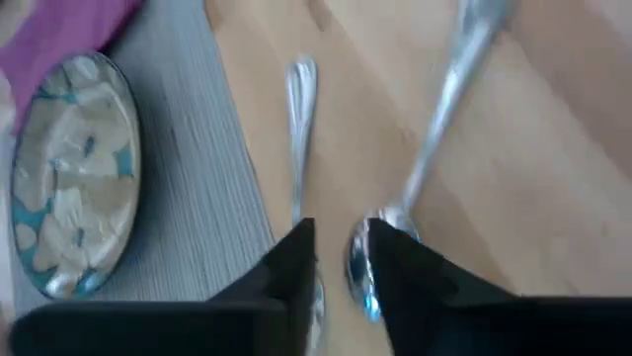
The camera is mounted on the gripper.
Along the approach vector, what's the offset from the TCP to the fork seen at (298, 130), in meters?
0.102 m more.
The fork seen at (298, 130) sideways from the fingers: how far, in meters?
Maybe 0.020 m left.
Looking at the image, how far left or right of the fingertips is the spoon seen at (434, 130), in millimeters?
50 mm right, roughly.
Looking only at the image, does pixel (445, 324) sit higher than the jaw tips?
No.
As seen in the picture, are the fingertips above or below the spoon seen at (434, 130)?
In the picture, the fingertips are below the spoon seen at (434, 130).
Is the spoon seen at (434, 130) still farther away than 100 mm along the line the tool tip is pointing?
No.
